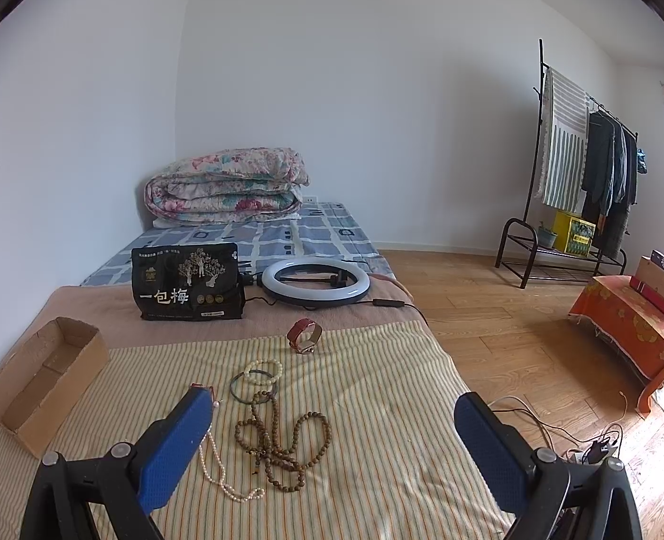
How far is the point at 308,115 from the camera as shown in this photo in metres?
1.529

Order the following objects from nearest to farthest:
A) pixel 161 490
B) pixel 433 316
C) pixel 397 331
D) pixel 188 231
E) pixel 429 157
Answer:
pixel 161 490, pixel 397 331, pixel 188 231, pixel 433 316, pixel 429 157

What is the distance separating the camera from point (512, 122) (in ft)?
5.320

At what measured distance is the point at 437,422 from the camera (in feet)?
1.112

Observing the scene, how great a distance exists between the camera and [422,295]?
139.2 centimetres

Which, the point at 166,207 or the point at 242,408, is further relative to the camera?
the point at 166,207

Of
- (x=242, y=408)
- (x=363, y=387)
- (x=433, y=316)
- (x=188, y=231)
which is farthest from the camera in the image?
(x=433, y=316)

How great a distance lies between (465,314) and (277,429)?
3.746ft

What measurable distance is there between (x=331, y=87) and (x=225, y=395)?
168.0 cm

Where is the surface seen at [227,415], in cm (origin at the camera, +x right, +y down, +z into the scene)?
(-13.9, 18.9, 33.2)

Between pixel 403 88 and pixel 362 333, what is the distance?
1.640m

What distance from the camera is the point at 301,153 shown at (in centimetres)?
161.9

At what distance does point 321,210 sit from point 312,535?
1.427 metres

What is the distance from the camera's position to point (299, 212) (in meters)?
1.453

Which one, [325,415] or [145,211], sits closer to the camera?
[325,415]

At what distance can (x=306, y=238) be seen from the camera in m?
1.055

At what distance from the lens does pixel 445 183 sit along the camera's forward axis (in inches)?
70.71

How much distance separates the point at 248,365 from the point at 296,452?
0.551ft

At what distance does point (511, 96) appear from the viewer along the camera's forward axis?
153.6 cm

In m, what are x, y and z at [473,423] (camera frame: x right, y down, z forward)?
(0.050, 0.052, 0.082)

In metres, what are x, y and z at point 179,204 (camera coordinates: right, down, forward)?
(-0.671, -0.307, 1.145)

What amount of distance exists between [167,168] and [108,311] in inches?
31.42
